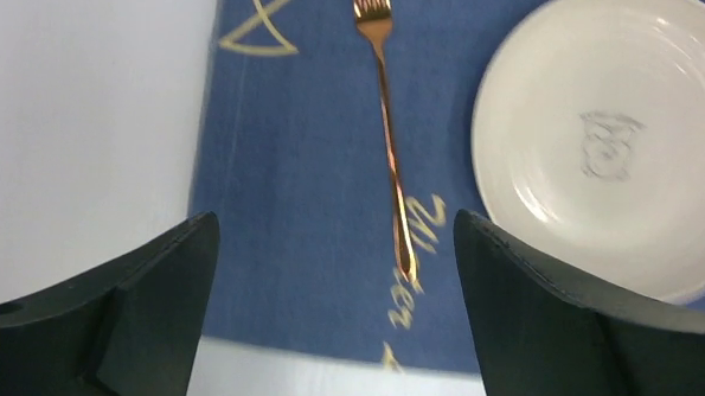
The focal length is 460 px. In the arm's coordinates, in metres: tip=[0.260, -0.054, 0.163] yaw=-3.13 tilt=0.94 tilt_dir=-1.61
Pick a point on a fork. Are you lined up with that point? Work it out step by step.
Fork: at (371, 4)
Going straight down, the gripper lands at: (324, 209)
Offset right in the image ≈ 0.031 m
Offset up in the image ≈ 0.133 m
Image right, in the arm's axes = (cos(yaw), sin(yaw)) = (cos(-3.13), sin(-3.13)) = (-1.000, -0.012)
Image up, in the arm's axes = (-sin(yaw), cos(yaw)) = (0.012, -1.000)
Move = offset right × image right + offset up × image up = 0.031 × (-1.000, -0.012) + 0.133 × (0.012, -1.000) = (-0.029, -0.133) m
Goal = tip + move = (0.260, -0.054) + (-0.029, -0.133) = (0.231, -0.187) m
Distance to move = √((-0.029)² + (-0.133)²) = 0.136 m
Lined up (within 0.02 m)? 0.136 ≥ 0.02, so no
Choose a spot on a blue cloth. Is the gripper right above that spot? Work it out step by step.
Blue cloth: at (293, 174)
Going straight down, the gripper lands at: (324, 209)
Offset right in the image ≈ -0.021 m
Offset up in the image ≈ 0.022 m
Image right, in the arm's axes = (cos(yaw), sin(yaw)) = (cos(-3.13), sin(-3.13)) = (-1.000, -0.012)
Image up, in the arm's axes = (-sin(yaw), cos(yaw)) = (0.012, -1.000)
Move = offset right × image right + offset up × image up = -0.021 × (-1.000, -0.012) + 0.022 × (0.012, -1.000) = (0.021, -0.022) m
Goal = tip + move = (0.260, -0.054) + (0.021, -0.022) = (0.281, -0.076) m
Distance to move = √(0.021² + (-0.022)²) = 0.030 m
Lined up (within 0.02 m)? 0.030 ≥ 0.02, so no
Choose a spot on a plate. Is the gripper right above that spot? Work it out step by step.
Plate: at (588, 136)
Going straight down, the gripper lands at: (324, 209)
Offset right in the image ≈ 0.172 m
Offset up in the image ≈ 0.045 m
Image right, in the arm's axes = (cos(yaw), sin(yaw)) = (cos(-3.13), sin(-3.13)) = (-1.000, -0.012)
Image up, in the arm's axes = (-sin(yaw), cos(yaw)) = (0.012, -1.000)
Move = offset right × image right + offset up × image up = 0.172 × (-1.000, -0.012) + 0.045 × (0.012, -1.000) = (-0.171, -0.047) m
Goal = tip + move = (0.260, -0.054) + (-0.171, -0.047) = (0.089, -0.101) m
Distance to move = √((-0.171)² + (-0.047)²) = 0.177 m
Lined up (within 0.02 m)? 0.177 ≥ 0.02, so no
